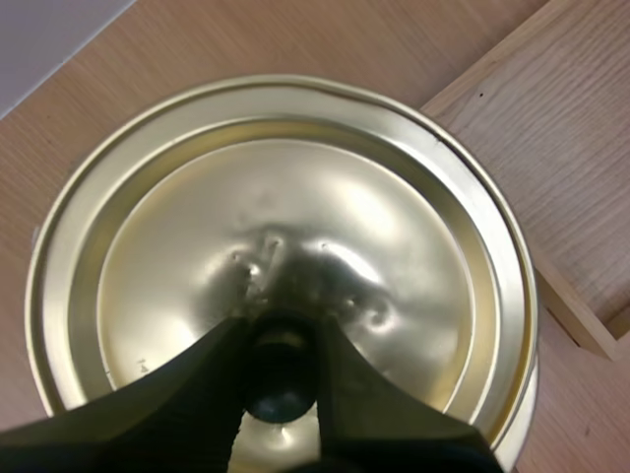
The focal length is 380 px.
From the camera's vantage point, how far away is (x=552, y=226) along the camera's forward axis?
20.4cm

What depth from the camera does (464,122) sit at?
0.202m

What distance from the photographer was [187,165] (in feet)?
0.429

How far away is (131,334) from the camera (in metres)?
0.133

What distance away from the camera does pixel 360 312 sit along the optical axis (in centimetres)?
13.6

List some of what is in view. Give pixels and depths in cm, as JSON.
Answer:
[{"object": "lid", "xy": [296, 247], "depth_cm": 13.4}]

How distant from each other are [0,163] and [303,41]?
0.181m

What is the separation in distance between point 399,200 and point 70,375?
0.413ft

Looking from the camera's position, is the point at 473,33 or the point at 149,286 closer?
the point at 149,286

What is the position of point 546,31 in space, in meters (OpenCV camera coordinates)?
(0.119, -0.108, 0.200)

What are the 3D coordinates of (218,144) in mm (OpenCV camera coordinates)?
(-35, -31, 129)

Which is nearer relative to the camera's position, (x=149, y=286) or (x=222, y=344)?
(x=222, y=344)

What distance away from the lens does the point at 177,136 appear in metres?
0.127

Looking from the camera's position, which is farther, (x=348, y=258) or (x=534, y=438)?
(x=534, y=438)

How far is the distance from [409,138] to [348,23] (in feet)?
0.398

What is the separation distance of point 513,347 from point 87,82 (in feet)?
0.801

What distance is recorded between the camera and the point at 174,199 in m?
0.131

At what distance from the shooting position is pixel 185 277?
133 mm
